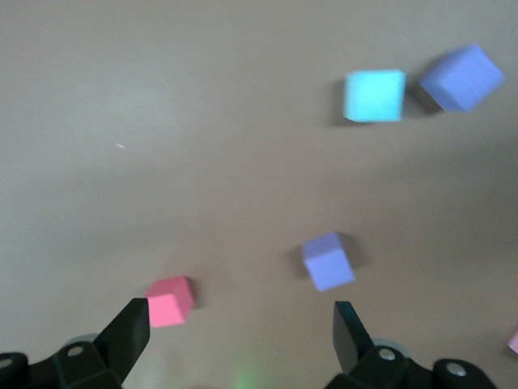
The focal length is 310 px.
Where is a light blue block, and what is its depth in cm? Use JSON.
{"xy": [375, 92], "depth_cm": 40.8}
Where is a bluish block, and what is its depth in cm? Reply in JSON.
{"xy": [464, 77], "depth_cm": 39.3}
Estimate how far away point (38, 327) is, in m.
0.64
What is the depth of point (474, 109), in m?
0.46
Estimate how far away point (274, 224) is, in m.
0.54
